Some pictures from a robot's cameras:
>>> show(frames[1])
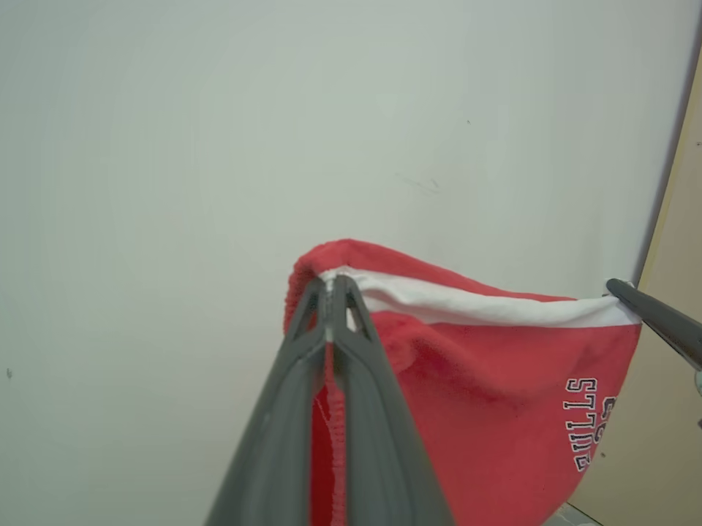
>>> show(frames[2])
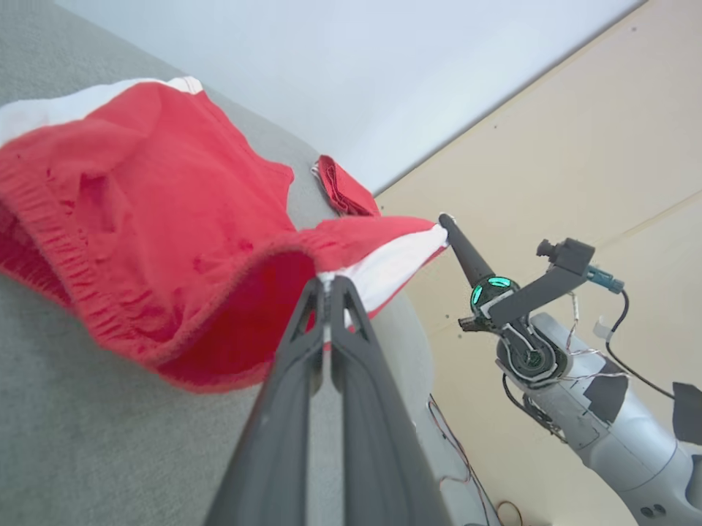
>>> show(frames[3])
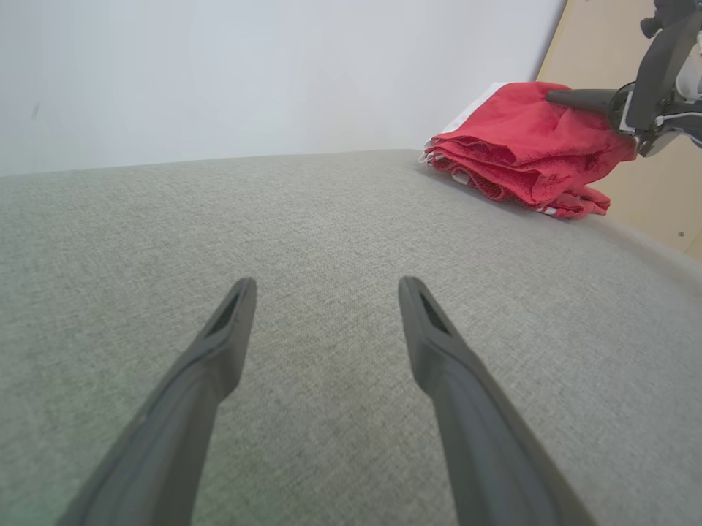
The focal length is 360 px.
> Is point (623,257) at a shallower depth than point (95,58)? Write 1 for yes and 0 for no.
1
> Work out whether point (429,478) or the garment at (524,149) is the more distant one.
the garment at (524,149)
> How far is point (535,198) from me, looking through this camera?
0.340 m
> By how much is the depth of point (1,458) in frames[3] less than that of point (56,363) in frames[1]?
0.187 m
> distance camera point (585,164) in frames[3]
0.348 m
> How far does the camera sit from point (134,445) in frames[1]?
0.313 m
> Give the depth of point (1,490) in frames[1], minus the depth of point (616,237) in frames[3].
-0.101 m
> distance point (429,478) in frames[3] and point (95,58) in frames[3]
0.497 m
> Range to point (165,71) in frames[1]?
0.304 m
